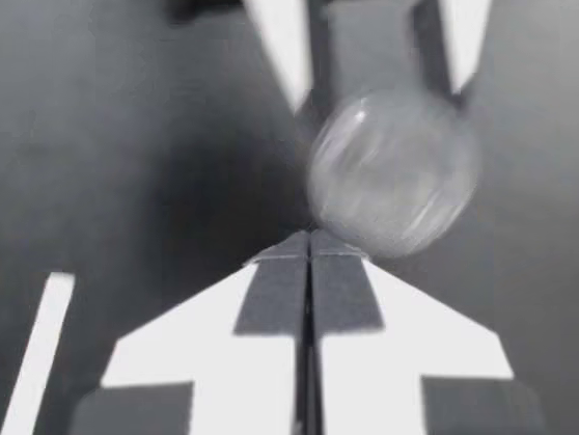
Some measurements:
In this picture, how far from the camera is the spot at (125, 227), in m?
0.247 m.
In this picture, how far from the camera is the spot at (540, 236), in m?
0.286 m.
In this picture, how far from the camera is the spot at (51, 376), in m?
0.214 m.
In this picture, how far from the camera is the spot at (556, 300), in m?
0.270 m.
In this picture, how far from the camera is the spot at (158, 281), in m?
0.238 m.
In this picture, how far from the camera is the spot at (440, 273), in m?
0.265 m.
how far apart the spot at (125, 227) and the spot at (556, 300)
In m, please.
0.175 m.
